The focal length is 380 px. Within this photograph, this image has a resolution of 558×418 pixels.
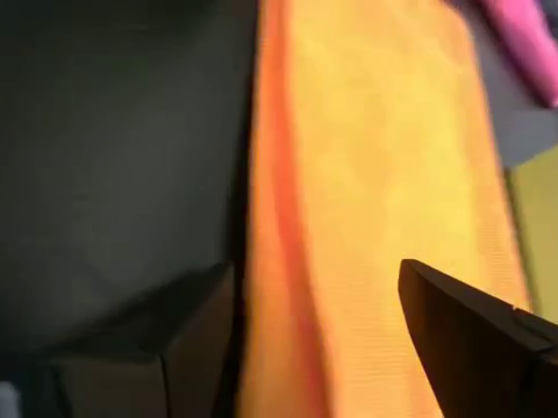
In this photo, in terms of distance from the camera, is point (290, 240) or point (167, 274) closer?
point (167, 274)

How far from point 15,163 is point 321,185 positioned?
0.093 meters

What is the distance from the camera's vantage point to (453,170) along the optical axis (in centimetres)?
20.6

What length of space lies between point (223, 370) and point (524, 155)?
0.347 m

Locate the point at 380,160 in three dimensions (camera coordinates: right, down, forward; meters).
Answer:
(0.045, -0.021, 0.166)

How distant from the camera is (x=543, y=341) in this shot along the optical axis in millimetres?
61

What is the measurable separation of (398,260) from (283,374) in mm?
72

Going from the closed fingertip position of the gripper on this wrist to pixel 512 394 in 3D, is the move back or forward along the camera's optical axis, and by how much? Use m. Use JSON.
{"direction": "back", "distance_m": 0.047}

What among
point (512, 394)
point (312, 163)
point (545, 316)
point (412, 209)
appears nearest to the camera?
point (512, 394)

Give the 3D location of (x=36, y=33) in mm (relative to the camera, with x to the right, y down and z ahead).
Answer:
(-58, -42, 89)

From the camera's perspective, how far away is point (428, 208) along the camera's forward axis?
7.06 inches

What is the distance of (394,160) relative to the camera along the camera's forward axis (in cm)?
17.3

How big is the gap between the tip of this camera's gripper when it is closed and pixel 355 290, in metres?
0.032

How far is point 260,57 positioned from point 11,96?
8.3 cm

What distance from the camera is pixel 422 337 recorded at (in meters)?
0.091

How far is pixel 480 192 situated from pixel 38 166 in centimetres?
21.8

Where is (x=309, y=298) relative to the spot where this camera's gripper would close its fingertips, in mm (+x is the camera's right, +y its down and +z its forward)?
(-1, 10, 11)

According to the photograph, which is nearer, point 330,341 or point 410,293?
point 410,293

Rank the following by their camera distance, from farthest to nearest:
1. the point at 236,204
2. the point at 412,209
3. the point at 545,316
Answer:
the point at 545,316, the point at 412,209, the point at 236,204

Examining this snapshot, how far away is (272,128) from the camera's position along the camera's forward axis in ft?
0.432

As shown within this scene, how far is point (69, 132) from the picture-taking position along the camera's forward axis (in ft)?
0.293

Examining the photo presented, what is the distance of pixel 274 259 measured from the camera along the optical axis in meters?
0.116

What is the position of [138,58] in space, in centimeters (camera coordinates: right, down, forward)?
(-3.9, -4.2, 10.6)

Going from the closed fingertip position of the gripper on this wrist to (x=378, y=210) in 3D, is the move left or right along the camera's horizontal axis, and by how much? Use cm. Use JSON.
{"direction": "right", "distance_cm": 3.0}

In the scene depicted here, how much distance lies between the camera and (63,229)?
8.4cm

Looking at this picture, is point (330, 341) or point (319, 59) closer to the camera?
point (330, 341)

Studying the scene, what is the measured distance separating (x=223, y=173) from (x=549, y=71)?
480mm
